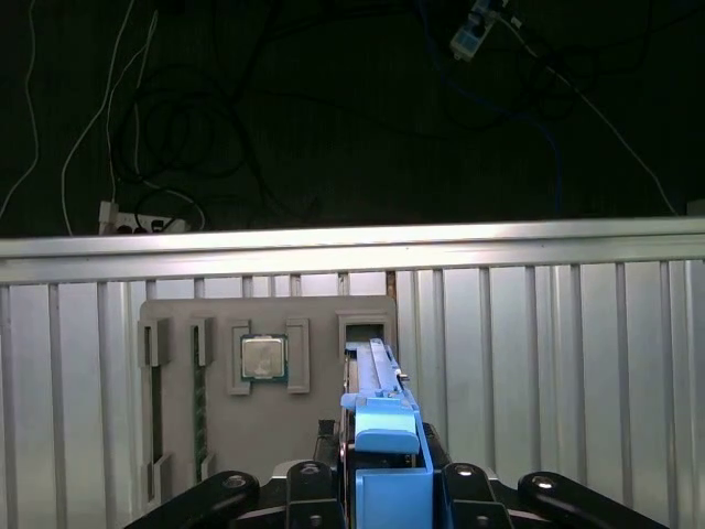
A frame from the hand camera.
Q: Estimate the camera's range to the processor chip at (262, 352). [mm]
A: 342 millimeters
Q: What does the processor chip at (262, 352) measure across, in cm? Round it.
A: 3 centimeters
